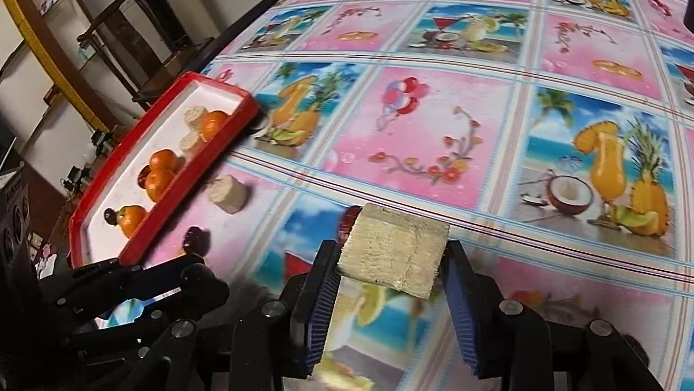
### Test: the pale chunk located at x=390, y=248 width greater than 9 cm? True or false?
False

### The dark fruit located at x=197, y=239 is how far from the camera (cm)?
21.7

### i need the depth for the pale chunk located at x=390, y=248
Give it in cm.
11.1

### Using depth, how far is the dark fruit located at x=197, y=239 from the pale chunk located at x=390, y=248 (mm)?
192

